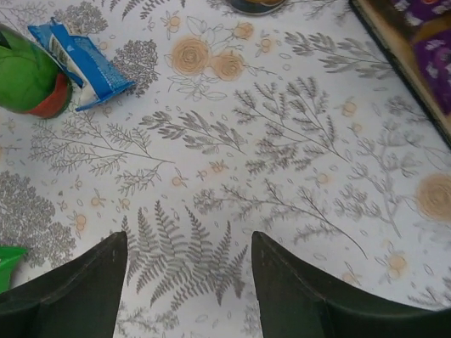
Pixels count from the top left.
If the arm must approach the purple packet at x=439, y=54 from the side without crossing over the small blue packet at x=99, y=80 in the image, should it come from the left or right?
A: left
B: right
B: right
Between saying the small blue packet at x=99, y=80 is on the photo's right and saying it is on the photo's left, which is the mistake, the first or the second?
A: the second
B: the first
B: the first
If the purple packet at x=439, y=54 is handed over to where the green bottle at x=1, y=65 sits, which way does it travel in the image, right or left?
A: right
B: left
B: left
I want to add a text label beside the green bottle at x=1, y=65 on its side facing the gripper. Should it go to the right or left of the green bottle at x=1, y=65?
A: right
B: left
A: right
